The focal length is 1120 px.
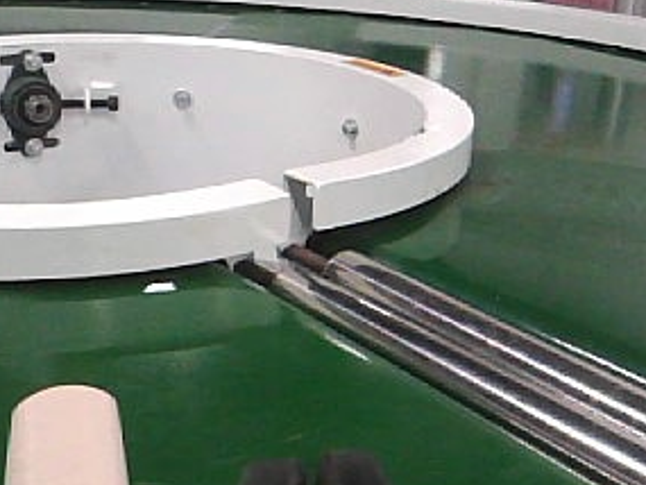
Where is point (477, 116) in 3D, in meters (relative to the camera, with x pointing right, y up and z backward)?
(0.155, 0.127, -1.127)

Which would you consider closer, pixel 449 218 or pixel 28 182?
pixel 449 218

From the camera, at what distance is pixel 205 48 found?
118.2 cm

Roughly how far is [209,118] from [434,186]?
43.2 cm

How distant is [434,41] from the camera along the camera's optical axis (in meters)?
1.527

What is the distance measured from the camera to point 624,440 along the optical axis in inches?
20.34

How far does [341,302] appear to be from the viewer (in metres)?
0.651

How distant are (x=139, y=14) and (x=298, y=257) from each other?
39.56 inches

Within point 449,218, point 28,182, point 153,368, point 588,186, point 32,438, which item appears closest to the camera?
point 32,438

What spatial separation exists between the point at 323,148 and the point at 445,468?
2.222ft

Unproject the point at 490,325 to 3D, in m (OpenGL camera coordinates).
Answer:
(0.095, -0.047, -0.634)

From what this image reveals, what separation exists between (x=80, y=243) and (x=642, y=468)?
329 mm

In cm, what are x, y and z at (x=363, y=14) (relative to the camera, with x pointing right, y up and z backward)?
(6.4, 35.2, -173.0)

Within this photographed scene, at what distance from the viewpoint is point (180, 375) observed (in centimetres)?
55.2

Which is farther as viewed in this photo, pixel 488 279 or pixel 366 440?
pixel 488 279

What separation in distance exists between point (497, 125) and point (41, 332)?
617 mm

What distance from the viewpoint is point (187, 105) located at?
119.0 cm

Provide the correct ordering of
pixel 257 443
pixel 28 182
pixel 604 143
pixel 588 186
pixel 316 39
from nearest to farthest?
pixel 257 443, pixel 588 186, pixel 604 143, pixel 28 182, pixel 316 39

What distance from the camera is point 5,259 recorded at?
63.0cm

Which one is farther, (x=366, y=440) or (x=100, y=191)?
(x=100, y=191)

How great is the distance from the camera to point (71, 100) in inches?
45.81

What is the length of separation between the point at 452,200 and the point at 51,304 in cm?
35.4

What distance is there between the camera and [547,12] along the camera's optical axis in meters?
1.607
